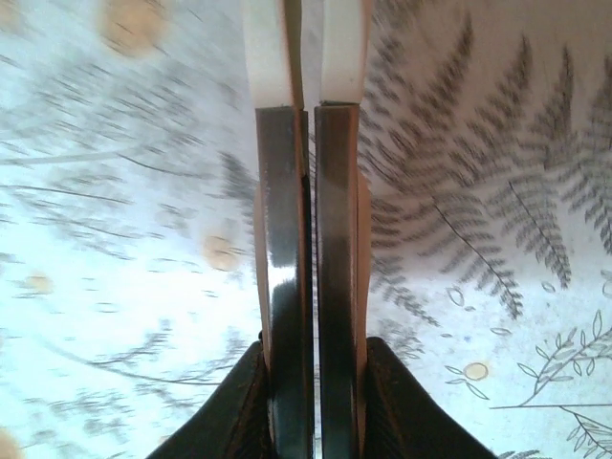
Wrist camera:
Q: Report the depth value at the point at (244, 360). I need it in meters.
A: Around 0.079 m.
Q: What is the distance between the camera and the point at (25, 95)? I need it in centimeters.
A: It's roughly 12.7 cm from the lens.
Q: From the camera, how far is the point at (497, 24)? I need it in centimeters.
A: I'd say 10.9 cm.
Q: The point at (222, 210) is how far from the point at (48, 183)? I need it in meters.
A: They're about 0.066 m apart.
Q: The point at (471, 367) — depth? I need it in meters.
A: The point at (471, 367) sits about 0.143 m away.
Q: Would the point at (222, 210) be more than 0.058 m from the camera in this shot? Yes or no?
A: yes
